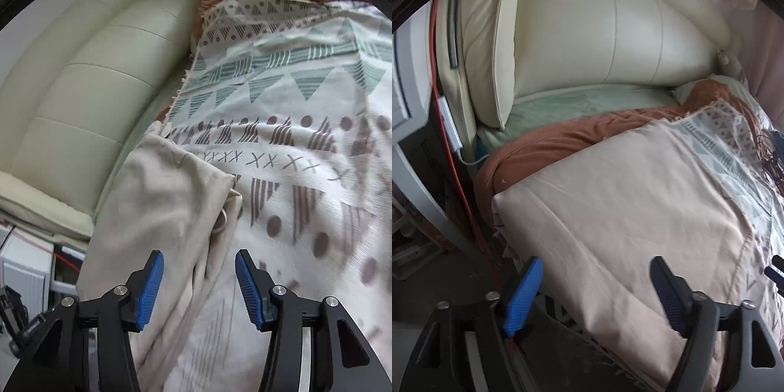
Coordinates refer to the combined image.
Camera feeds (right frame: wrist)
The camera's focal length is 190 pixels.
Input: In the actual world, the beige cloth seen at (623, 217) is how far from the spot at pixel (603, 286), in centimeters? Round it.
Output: My estimate is 8 cm.
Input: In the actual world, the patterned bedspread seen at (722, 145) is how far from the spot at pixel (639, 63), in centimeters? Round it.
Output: My estimate is 38 cm.
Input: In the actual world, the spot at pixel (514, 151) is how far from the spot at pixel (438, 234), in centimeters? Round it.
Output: My estimate is 41 cm.
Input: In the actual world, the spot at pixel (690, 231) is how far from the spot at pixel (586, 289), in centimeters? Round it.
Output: My estimate is 16 cm.
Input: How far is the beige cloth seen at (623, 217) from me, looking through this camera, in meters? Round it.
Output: About 0.19 m from the camera.
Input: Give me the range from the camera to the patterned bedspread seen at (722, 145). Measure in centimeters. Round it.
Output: Close to 49 cm.
